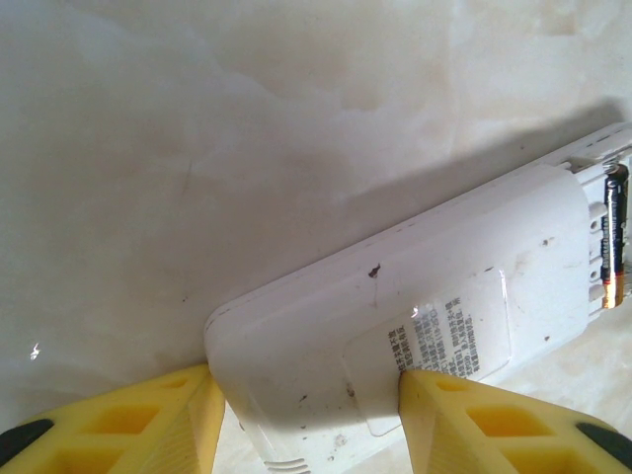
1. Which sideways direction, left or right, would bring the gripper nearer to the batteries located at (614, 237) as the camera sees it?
right
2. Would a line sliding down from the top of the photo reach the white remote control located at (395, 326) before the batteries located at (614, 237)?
no
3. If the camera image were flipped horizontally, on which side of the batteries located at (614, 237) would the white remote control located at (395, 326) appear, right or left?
right
